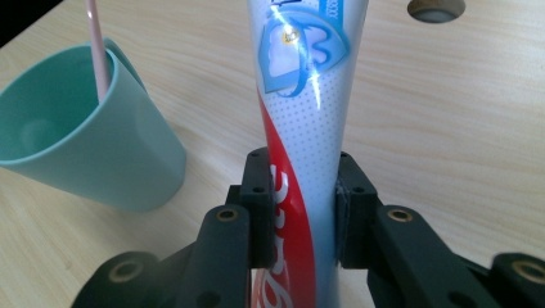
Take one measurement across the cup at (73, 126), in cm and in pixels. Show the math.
Real span ≈ 10.9 cm
Edge pixels: (35, 66), (124, 208)
Span in the image = √((124 - 35)² + (208 - 66)²) = 168 px
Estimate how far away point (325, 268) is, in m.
0.086
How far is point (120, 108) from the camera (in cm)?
15.1
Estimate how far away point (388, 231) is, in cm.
6.6
